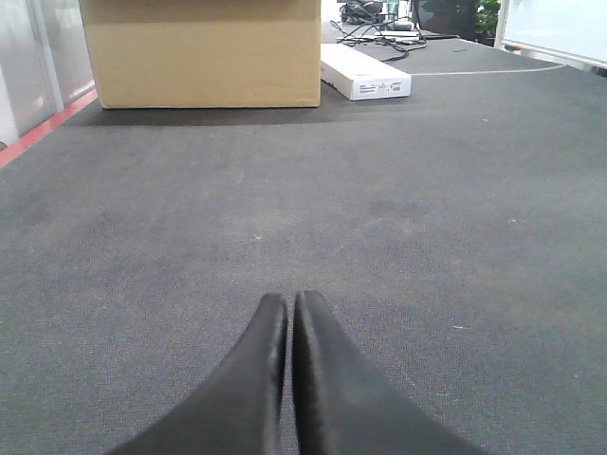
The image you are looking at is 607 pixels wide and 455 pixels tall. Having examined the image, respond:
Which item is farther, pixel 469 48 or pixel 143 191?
pixel 469 48

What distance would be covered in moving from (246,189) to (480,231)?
283mm

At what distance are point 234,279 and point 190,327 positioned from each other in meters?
0.070

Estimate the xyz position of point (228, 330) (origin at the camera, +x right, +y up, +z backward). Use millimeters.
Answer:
(-49, -95, -361)

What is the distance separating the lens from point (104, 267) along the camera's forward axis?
1.451 ft

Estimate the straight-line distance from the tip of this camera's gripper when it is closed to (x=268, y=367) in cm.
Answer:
3.9

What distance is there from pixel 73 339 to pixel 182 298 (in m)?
0.086

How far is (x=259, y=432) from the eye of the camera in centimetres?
6.2

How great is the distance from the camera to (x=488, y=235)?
48.7cm

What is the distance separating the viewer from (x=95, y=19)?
887 millimetres

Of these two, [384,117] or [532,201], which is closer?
[532,201]

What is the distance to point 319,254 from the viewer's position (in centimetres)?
45.8

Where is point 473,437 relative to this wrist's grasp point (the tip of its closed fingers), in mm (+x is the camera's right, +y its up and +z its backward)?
(106, -105, -156)

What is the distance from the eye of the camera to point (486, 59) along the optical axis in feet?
4.876

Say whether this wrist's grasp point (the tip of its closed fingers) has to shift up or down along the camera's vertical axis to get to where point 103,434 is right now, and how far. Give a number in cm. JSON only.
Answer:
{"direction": "down", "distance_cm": 10.6}

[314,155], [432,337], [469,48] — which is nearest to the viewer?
[432,337]

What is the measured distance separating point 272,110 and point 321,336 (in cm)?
89.7

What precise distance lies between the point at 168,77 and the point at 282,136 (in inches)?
12.03

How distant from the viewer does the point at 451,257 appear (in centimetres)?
45.0

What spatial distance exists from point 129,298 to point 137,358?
0.076m

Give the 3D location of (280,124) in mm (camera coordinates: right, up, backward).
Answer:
(-23, 152, -867)

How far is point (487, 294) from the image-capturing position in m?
0.397

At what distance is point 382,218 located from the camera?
52.4cm

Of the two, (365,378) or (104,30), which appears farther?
(104,30)

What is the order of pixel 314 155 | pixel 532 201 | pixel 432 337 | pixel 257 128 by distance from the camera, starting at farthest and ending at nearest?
pixel 257 128, pixel 314 155, pixel 532 201, pixel 432 337

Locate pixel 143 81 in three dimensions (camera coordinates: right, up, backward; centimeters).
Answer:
(-29.8, 25.1, -94.6)

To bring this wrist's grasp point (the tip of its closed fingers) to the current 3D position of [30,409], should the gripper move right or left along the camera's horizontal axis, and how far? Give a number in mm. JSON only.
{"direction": "left", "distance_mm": 165}
